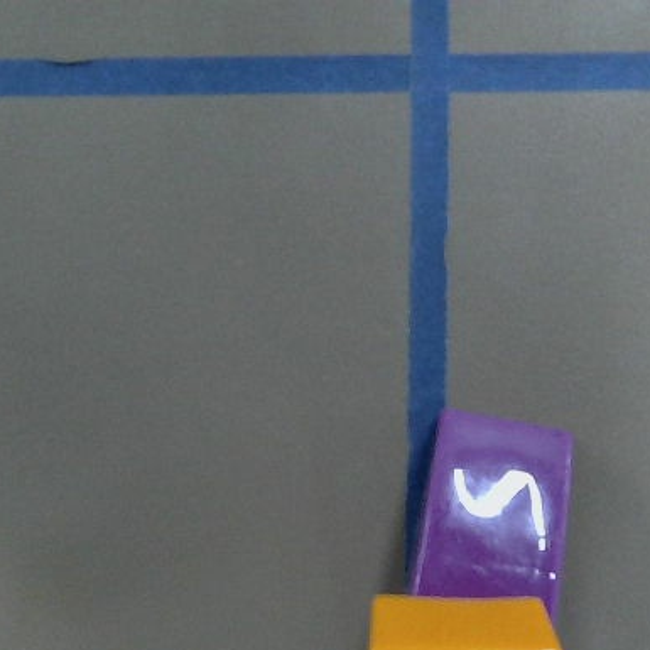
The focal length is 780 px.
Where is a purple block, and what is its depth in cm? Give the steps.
Position in the image: (493, 524)
Opposite edges: (426, 501), (567, 522)
Apparent size = √((567 − 426)² + (522 − 501)²) = 143 px
Real size ≈ 3.1 cm
Depth = focal length × real size ÷ apparent size = 780 × 3.1 ÷ 143 = 16.9 cm
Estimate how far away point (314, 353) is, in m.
0.201
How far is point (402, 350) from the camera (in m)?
0.200
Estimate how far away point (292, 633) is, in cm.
20.0
